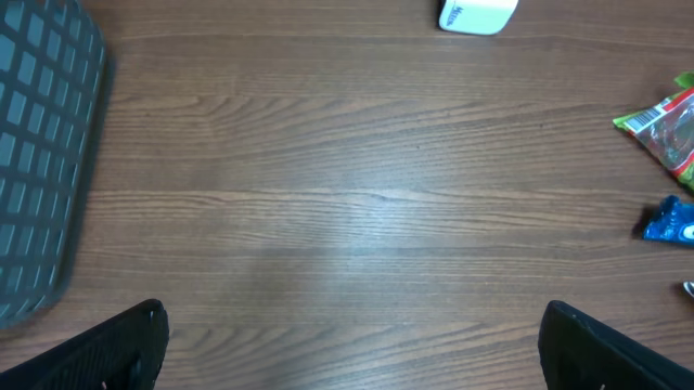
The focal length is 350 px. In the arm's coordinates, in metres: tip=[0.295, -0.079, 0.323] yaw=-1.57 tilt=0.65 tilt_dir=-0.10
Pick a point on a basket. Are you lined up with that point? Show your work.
Basket: at (56, 72)
Spot straight below the gripper: (324, 276)
Offset right in the picture ≈ -0.261 m
Offset up in the picture ≈ 0.191 m
Picture right, in the arm's axes = (cos(yaw), sin(yaw)) = (cos(-1.57), sin(-1.57)) = (0.001, -1.000)
Picture up, in the arm's axes = (-sin(yaw), cos(yaw)) = (1.000, 0.001)
Move = offset right · picture right + offset up · picture up = -0.261 · (0.001, -1.000) + 0.191 · (1.000, 0.001) = (0.191, 0.261) m
Goal = tip + move = (0.295, -0.079) + (0.191, 0.261) = (0.486, 0.182) m
Distance to move = √(0.191² + 0.261²) = 0.323 m
Lined up (within 0.02 m)? 0.323 ≥ 0.02, so no
